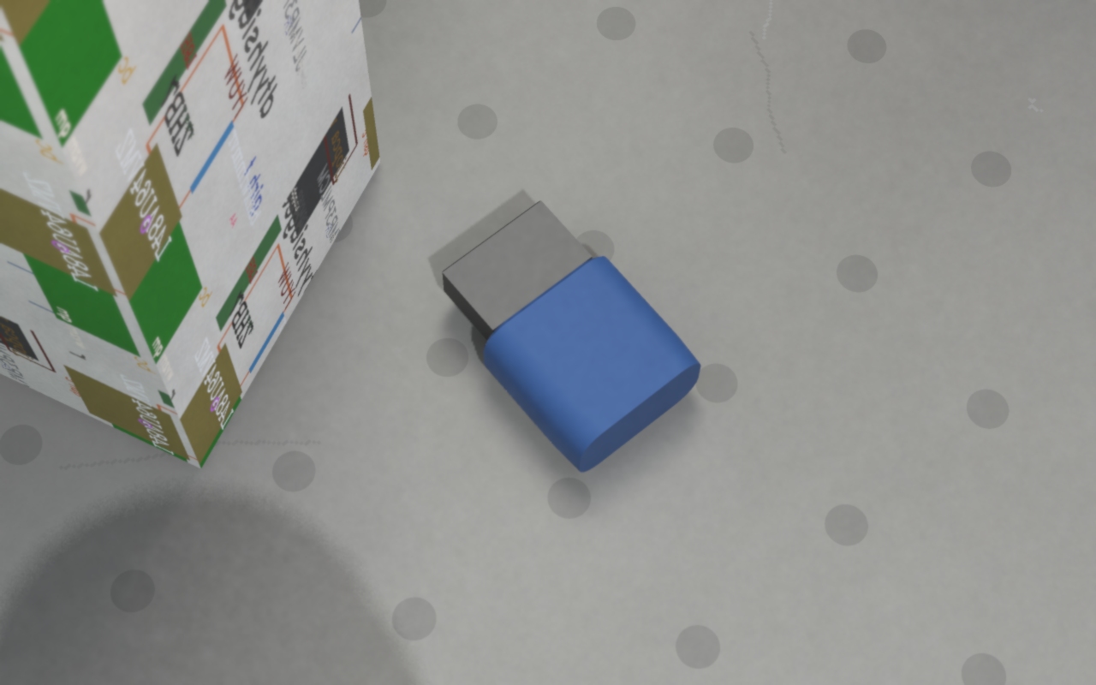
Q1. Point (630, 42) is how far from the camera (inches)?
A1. 14.7

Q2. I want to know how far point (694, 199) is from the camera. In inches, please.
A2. 14.2

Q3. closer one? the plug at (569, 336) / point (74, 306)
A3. point (74, 306)

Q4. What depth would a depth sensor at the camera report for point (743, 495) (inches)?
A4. 13.4

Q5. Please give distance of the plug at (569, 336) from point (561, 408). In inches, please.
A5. 0.5

